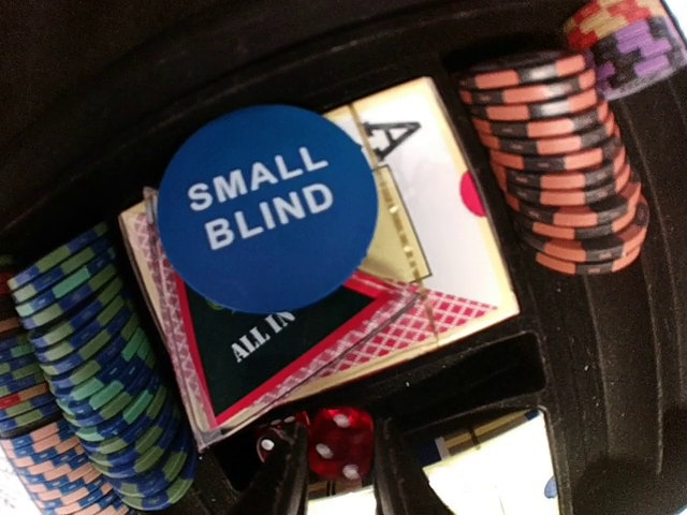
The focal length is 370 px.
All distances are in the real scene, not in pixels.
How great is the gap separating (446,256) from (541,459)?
2.83 inches

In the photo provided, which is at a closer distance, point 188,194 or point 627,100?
point 188,194

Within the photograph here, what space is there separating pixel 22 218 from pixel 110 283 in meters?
0.035

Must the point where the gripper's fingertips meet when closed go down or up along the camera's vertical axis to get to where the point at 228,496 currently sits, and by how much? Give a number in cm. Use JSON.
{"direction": "down", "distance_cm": 4.0}

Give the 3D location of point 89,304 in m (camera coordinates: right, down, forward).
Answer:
(-0.066, 0.014, 0.080)

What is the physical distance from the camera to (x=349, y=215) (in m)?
0.077

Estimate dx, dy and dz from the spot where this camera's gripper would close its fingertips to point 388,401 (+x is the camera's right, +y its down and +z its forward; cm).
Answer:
(1.5, -0.4, 1.5)

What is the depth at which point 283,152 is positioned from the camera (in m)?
0.078

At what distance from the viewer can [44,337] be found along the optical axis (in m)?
0.074

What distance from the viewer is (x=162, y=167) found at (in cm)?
8.6

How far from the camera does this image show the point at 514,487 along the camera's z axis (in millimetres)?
88

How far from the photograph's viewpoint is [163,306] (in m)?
0.085

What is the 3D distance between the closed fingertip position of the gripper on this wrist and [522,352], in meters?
0.058

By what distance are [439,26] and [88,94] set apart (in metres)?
0.088

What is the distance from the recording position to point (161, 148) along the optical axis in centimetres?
8.0

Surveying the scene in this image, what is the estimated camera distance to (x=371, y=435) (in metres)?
0.087

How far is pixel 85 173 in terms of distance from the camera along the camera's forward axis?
0.251 ft

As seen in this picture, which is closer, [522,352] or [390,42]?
[390,42]

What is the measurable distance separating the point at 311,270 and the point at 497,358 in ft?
0.227

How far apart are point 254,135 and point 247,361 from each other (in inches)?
2.10

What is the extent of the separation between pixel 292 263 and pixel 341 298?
0.64 inches

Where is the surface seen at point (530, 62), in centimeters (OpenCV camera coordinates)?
(4.5, -4.4, 7.0)

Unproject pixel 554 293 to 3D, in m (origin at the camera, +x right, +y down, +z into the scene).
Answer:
(0.070, 0.013, 0.105)

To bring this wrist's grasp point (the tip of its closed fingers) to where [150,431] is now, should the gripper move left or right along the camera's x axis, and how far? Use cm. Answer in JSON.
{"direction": "left", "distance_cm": 5.2}
